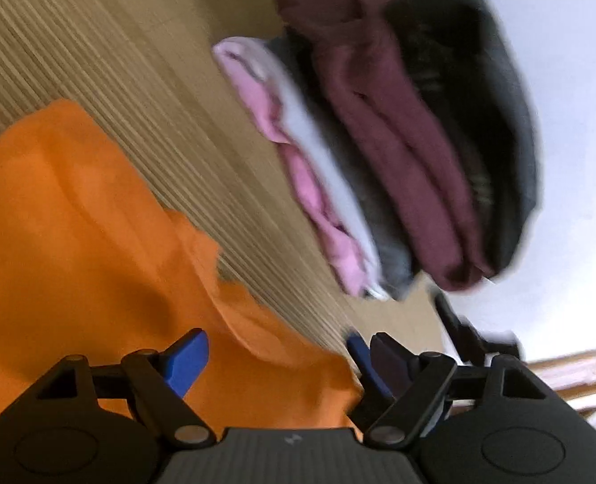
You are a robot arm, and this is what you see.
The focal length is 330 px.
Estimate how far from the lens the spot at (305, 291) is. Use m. 0.291 m.
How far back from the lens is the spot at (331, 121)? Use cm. 26.0 cm.
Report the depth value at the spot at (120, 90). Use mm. 155 mm.
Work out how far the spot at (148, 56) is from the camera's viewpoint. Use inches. 6.9 in.
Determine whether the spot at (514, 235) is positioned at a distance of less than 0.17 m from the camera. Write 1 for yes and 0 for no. 0
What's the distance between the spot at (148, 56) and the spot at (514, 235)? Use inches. 13.1 in.
